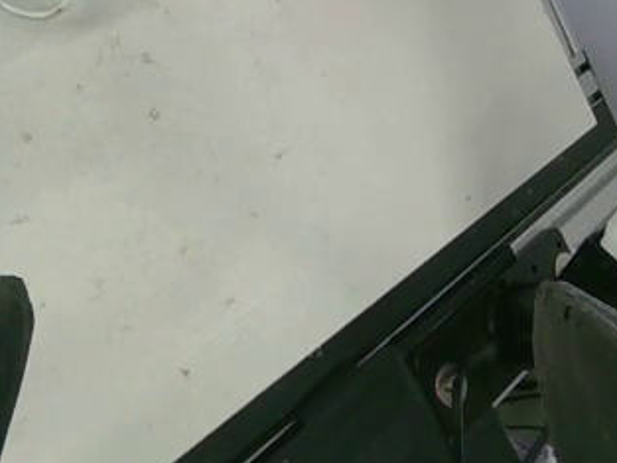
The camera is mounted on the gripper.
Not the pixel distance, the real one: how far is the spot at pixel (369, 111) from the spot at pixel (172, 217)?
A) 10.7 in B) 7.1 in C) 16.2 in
B
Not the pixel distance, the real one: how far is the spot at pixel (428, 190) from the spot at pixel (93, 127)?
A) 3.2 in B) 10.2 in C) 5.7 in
B
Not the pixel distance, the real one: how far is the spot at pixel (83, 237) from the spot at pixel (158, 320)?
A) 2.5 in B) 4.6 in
A
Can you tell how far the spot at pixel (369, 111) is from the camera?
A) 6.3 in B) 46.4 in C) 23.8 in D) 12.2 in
C
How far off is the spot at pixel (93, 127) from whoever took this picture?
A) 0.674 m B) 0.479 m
B
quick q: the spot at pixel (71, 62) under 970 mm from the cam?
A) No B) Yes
B
